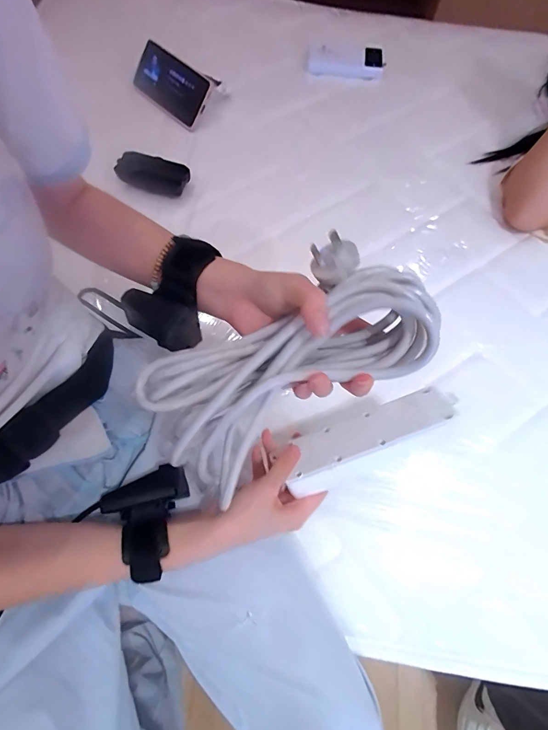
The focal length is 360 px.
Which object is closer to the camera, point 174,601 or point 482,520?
point 174,601

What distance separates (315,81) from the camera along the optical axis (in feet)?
2.366

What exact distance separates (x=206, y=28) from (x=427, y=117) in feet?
1.668

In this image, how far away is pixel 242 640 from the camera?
321mm

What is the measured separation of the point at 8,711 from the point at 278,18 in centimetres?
114.5

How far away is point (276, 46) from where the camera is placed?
743mm

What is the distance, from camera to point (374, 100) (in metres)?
0.713

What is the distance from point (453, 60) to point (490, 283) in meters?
0.565

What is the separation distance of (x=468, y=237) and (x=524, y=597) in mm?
488

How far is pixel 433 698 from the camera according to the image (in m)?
0.736

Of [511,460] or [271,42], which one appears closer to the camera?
[511,460]

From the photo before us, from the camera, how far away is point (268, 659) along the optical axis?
0.314 metres

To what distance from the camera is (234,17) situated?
80.6 centimetres

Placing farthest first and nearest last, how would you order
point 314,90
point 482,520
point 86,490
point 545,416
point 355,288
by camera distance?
point 314,90, point 545,416, point 482,520, point 86,490, point 355,288

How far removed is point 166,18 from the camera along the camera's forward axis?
820 millimetres

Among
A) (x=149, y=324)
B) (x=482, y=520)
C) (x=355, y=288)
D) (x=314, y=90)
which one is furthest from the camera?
(x=314, y=90)

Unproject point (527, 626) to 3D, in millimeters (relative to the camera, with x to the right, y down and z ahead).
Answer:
(276, 286, 382)

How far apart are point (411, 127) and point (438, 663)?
2.679 feet

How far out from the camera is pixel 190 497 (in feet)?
1.171

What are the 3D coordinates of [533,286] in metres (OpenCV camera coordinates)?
(0.377, -0.112, 0.531)

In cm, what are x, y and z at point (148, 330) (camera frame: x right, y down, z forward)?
(-10.5, -2.8, 30.4)

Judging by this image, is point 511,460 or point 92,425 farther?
point 511,460

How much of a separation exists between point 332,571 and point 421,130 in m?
0.742
